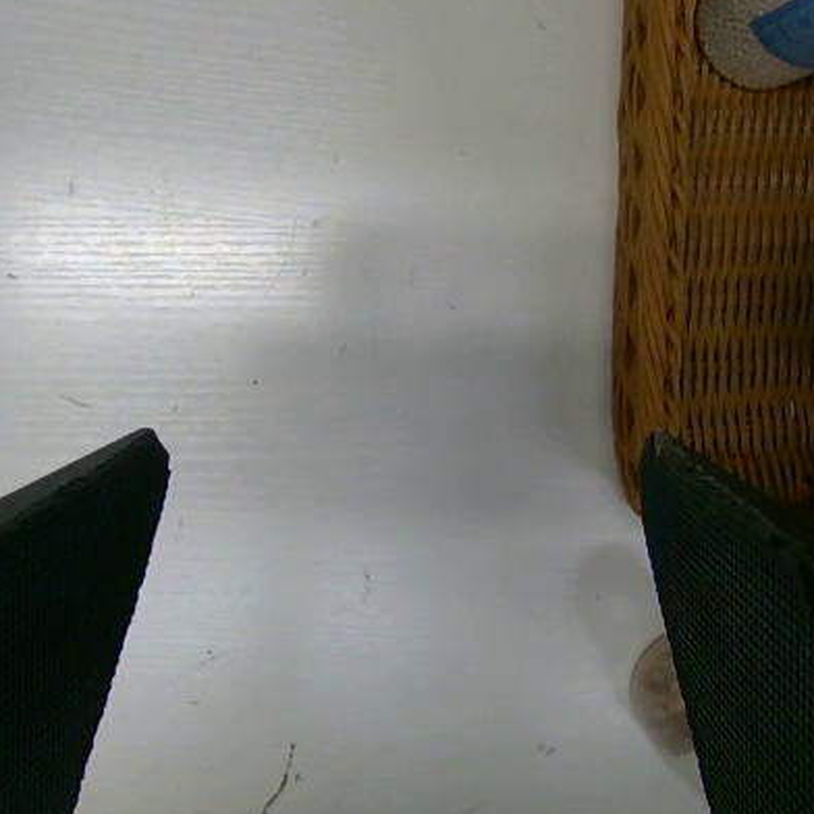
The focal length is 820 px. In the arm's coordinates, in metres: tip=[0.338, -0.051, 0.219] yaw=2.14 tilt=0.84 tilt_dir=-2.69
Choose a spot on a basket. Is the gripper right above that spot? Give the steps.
Basket: pixel (754, 196)
Where the gripper would land: (357, 365)
Error right in the picture ≈ 0.175 m
Error up in the picture ≈ 0.075 m
Picture right, in the arm's axes = (cos(yaw), sin(yaw)) = (cos(2.14), sin(2.14)) = (-0.539, 0.842)
Picture up, in the arm's axes = (-sin(yaw), cos(yaw)) = (-0.842, -0.539)
Move = error right * picture right + error up * picture up = 0.175 * (-0.539, 0.842) + 0.075 * (-0.842, -0.539) = (-0.157, 0.107) m
Target = tip + move = (0.338, -0.051) + (-0.157, 0.107) = (0.181, 0.056) m
Length of the move = sqrt((-0.157)^2 + 0.107^2) = 0.190 m
Lined up (within 0.02 m)? 0.190 >= 0.02, so no
